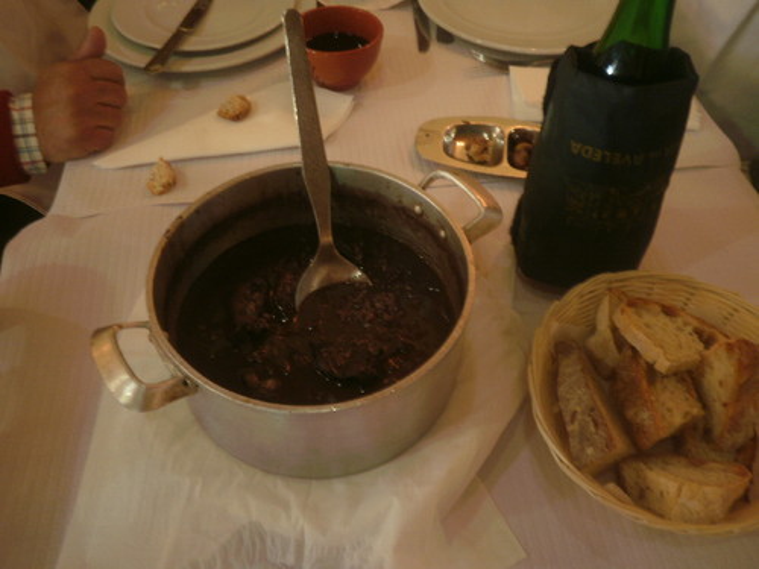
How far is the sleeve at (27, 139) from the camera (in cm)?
62.8
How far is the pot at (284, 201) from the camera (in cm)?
49.9
